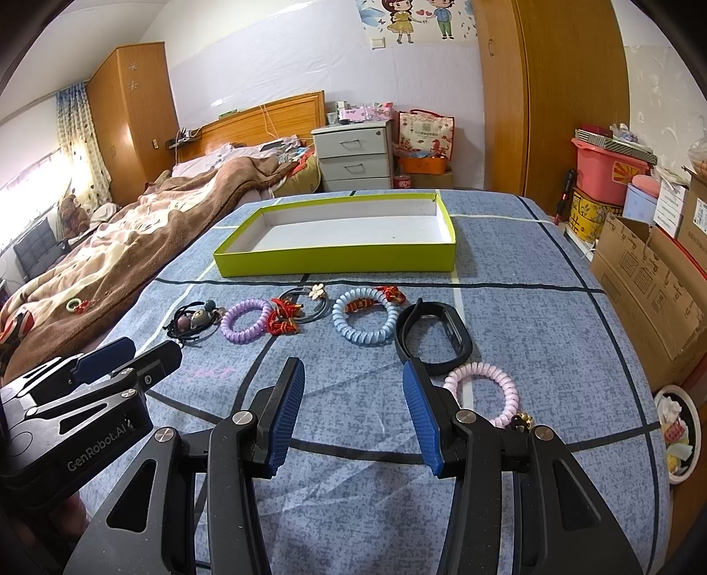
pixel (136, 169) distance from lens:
154.8cm.
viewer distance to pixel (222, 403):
17.0cm.
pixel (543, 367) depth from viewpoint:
15.9cm.
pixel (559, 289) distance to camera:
21.8cm.
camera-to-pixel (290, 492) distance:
12.2cm.
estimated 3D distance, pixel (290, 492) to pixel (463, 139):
192.6cm.
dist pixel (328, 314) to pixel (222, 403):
11.6cm.
